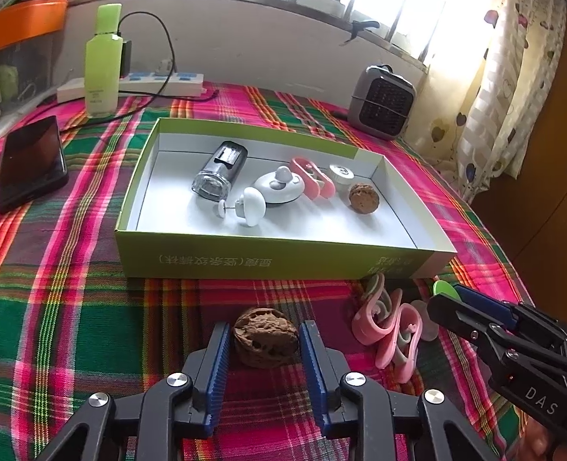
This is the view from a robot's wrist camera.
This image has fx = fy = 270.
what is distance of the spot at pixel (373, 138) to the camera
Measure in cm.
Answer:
46.6cm
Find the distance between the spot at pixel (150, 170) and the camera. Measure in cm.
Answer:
19.2cm
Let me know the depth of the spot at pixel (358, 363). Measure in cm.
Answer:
13.3cm
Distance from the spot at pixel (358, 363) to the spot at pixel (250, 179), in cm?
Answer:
16.6cm
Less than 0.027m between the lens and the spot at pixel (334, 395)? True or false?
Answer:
false
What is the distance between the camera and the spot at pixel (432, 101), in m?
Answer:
0.626m
